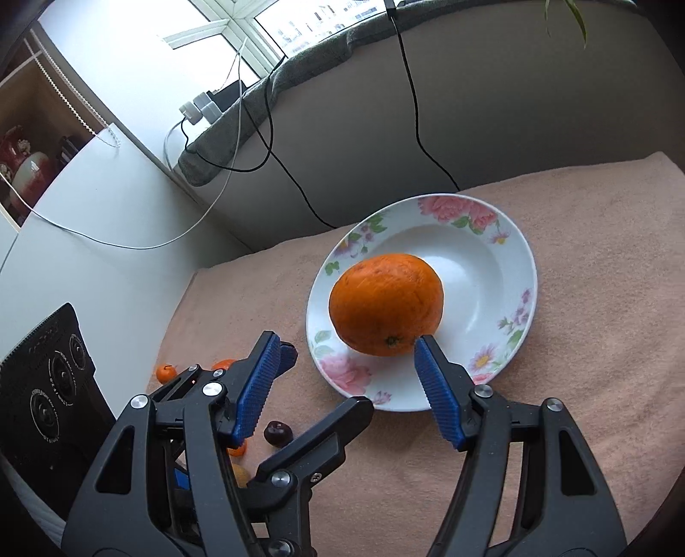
What is the distance between the camera and the flowered plate at <519, 256>? (Unit: inches) Leave out the unit. -> 5.8
Which one's nearer, pixel <296, 465> or the large orange at <385, 304>? -> pixel <296, 465>
Could you work out the distance between the large orange at <385, 304> and the flowered plate at <519, 256>? (Unit: inches) Leave out the unit. -> 3.9
Checking: how far is pixel <338, 346> from my camera right now? (Unit: inches) Leave out the unit. -> 7.8
Compare pixel <457, 184> with pixel <408, 288>: which one is closer to the camera? -> pixel <408, 288>
Estimate the camera's range to pixel <256, 60>. (Unit: inches) Leave out the unit. -> 31.1
What distance separates pixel <373, 305> from the camera? (Unit: inches) Leave out the unit. -> 5.8
Depth of pixel <516, 285> from the viewer? (Unit: inches) Leave out the unit. -> 5.6
